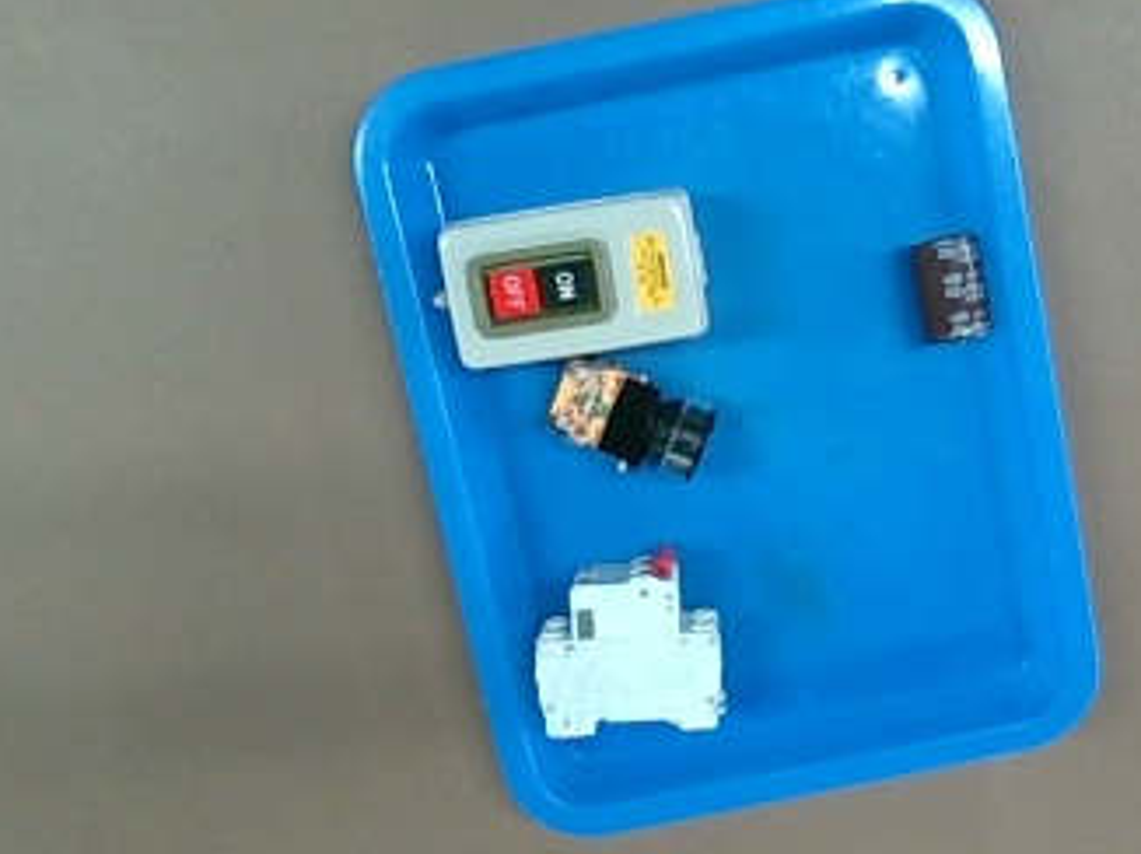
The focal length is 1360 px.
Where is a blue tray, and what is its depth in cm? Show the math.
Location: (876, 533)
Edges: (659, 22), (813, 790)
Size in pixels = sqrt((813 - 659)**2 + (790 - 22)**2) = 783 px
Real size ~ 33.3 cm
Distance = focal length * real size / size in pixels = 1360 * 33.3 / 783 = 57.8 cm
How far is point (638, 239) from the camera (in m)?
0.53
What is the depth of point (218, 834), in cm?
62.3
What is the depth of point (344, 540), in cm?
59.8
